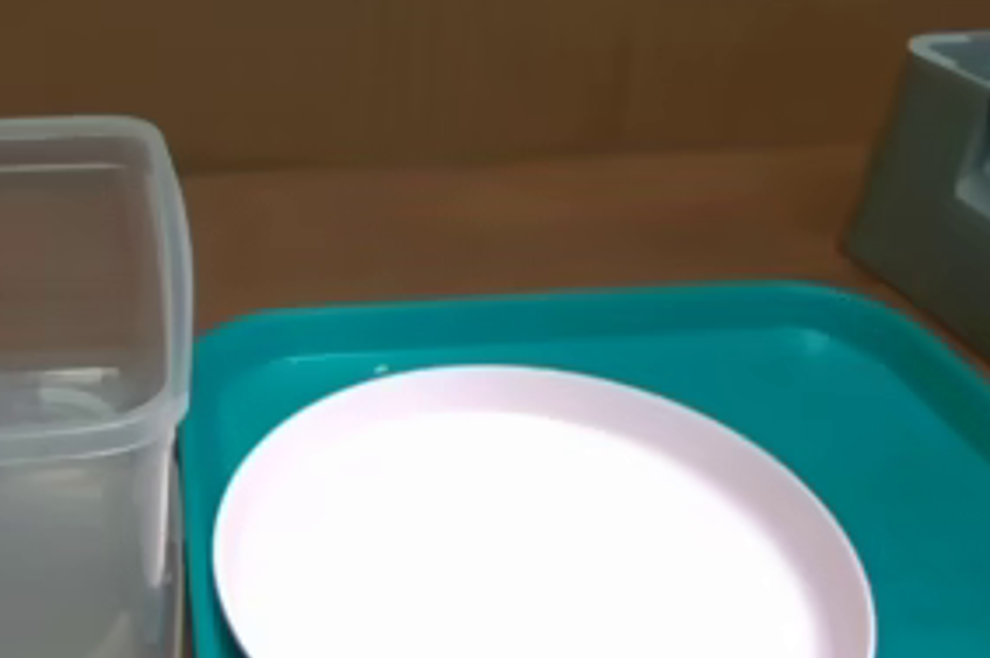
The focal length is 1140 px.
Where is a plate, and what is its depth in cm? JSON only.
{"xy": [547, 586], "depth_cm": 34.0}
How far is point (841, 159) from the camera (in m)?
0.672
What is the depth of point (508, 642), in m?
0.320
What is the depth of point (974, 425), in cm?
42.1
